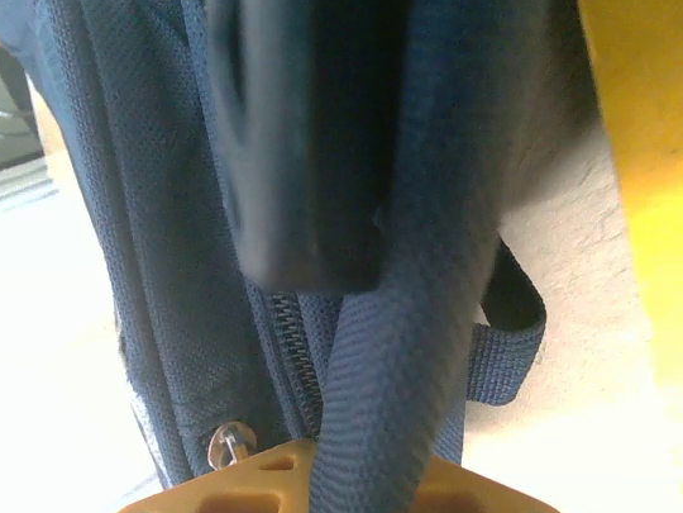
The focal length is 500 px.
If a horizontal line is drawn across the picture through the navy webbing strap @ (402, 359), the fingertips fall below it.
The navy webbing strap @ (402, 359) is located 50 mm from the end effector's fingertips.
